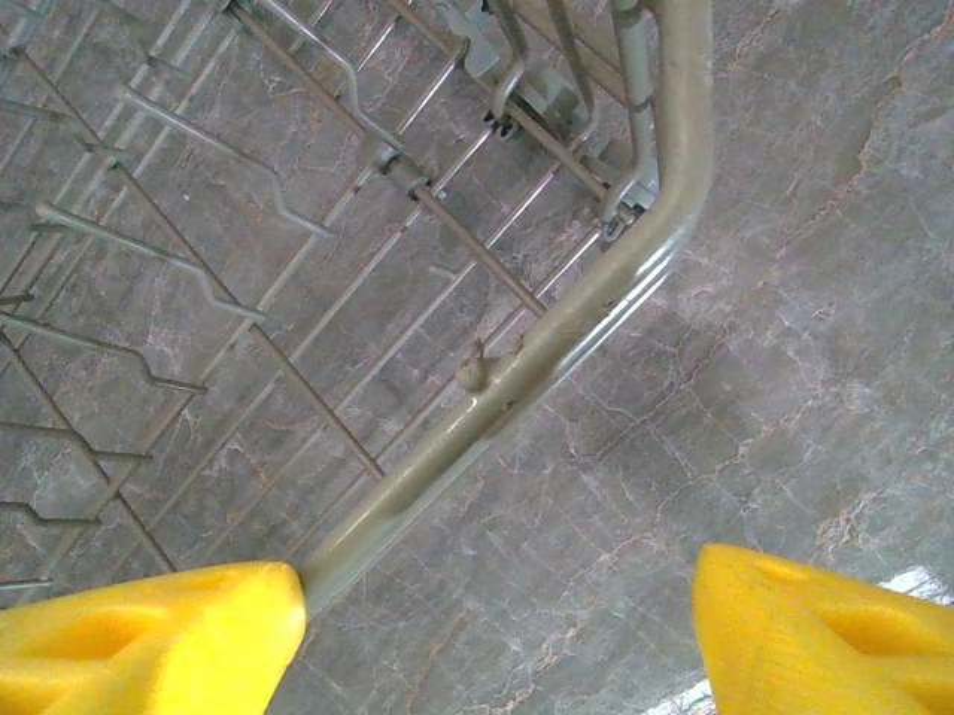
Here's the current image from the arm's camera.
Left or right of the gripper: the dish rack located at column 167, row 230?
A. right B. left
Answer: B.
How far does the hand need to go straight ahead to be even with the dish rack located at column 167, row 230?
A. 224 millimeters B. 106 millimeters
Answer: A.
